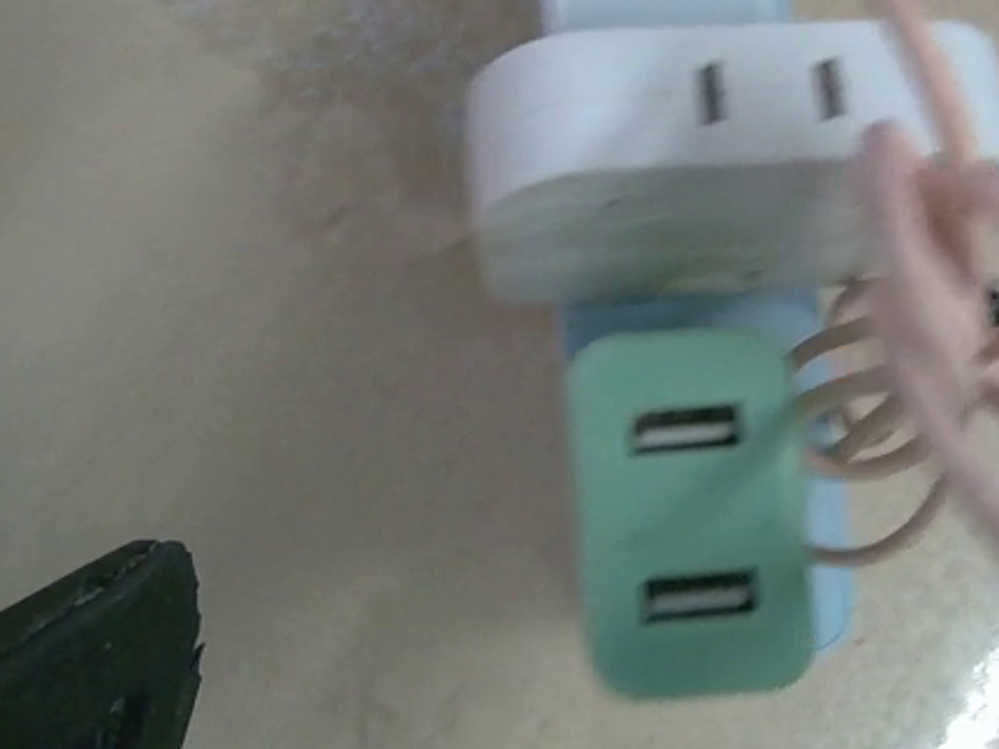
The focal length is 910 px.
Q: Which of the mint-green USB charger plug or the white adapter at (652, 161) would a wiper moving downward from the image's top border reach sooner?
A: the white adapter
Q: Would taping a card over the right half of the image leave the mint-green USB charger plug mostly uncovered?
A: no
